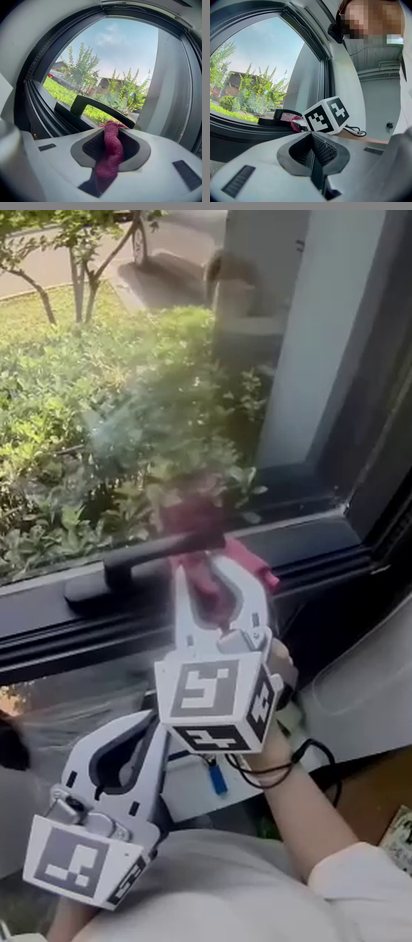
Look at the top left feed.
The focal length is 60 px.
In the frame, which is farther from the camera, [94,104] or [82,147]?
[94,104]

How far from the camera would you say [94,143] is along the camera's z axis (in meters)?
0.071

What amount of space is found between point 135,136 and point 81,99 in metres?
0.112

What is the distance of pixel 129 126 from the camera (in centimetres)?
9.2

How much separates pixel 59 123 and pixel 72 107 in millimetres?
40

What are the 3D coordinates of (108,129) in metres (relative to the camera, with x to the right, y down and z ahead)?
(0.011, 0.047, 0.091)

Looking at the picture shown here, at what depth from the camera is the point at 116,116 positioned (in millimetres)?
97

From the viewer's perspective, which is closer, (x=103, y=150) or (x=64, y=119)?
(x=103, y=150)

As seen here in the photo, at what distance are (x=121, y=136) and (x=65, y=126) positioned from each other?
100mm

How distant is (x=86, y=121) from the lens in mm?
112

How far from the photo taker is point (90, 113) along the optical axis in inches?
23.49

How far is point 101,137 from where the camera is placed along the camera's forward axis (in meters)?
0.085

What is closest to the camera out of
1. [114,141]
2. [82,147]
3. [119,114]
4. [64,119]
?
[82,147]

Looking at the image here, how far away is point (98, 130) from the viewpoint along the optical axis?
3.58 inches

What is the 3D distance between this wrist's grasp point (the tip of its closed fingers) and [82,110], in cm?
6.2

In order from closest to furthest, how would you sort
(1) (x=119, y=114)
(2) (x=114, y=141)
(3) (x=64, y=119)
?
(2) (x=114, y=141) → (1) (x=119, y=114) → (3) (x=64, y=119)

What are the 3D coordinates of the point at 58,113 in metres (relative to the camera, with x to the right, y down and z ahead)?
(-0.096, 0.029, 0.123)

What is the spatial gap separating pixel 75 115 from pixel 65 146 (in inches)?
2.81

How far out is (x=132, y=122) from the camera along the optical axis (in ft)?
0.293

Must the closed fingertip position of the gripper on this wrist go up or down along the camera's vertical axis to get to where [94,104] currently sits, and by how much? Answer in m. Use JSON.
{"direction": "up", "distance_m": 0.043}

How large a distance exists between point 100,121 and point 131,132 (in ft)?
1.644

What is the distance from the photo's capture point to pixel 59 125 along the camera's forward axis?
10.0 centimetres

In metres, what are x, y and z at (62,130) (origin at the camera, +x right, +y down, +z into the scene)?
(-0.070, 0.052, 0.094)

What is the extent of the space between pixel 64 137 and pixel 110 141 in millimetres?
59

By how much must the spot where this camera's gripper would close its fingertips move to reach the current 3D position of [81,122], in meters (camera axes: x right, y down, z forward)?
(-0.051, -0.009, 0.002)

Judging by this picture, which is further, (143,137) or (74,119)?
(74,119)

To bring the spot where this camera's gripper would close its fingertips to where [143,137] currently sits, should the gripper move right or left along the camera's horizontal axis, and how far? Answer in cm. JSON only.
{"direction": "right", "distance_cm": 3.6}
